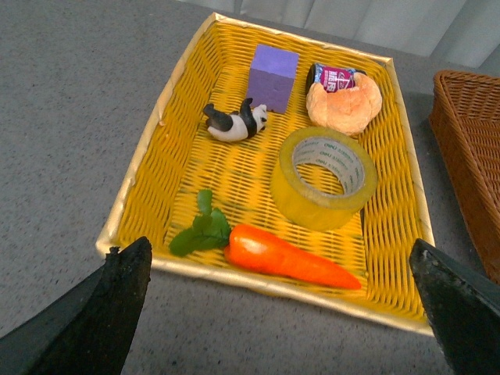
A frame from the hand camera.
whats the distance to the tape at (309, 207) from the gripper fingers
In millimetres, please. 209mm
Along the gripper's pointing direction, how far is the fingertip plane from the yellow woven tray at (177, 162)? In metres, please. 0.230m
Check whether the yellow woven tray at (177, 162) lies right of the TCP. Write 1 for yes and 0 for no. 0
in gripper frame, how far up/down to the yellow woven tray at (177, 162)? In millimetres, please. 74mm down
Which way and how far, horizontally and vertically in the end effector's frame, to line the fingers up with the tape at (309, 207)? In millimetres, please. 49mm right; 99mm down
